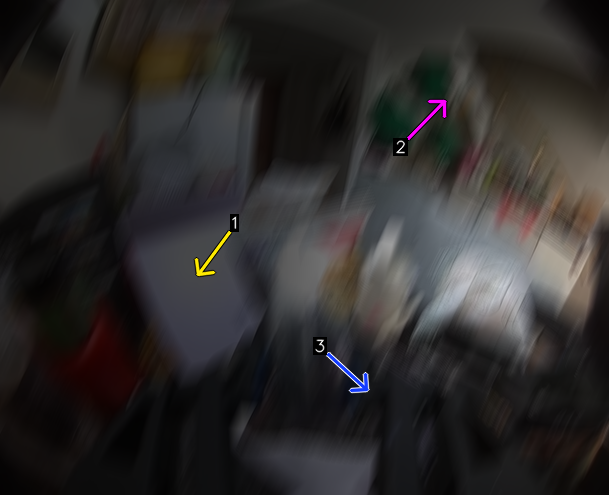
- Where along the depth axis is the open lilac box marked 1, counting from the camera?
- 0.306 meters.
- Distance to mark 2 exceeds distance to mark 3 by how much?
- 1.516 meters.
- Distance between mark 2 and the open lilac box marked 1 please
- 2.511 meters.
